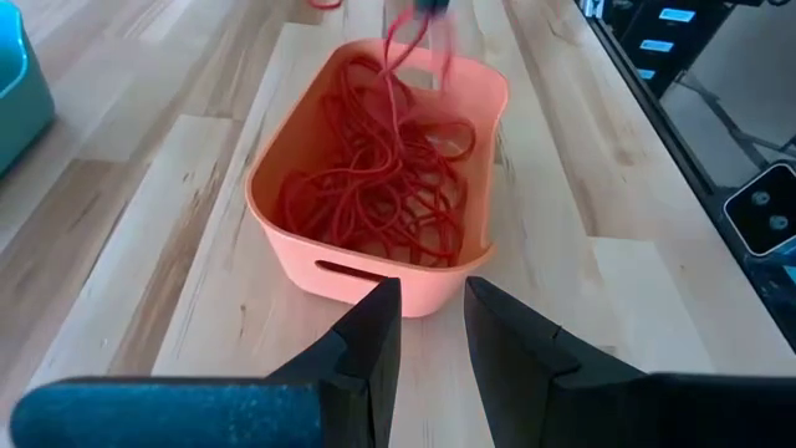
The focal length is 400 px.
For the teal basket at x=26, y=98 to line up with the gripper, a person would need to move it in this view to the right.
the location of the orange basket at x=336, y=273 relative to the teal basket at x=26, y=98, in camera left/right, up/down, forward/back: 17.9 centimeters right, 8.9 centimeters down and 5.2 centimeters back
